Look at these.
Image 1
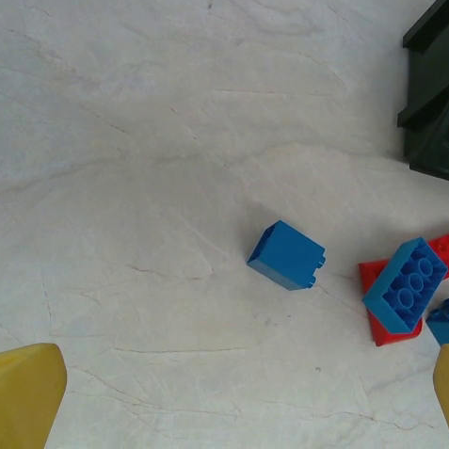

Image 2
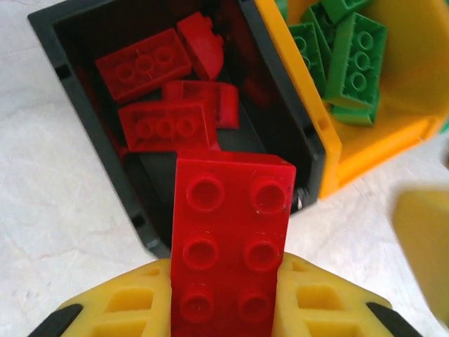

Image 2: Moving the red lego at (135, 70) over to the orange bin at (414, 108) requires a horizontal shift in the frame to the right.
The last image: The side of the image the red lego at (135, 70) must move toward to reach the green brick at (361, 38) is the right.
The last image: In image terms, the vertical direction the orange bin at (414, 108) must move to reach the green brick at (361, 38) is up.
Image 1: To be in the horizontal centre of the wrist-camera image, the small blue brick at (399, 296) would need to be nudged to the left.
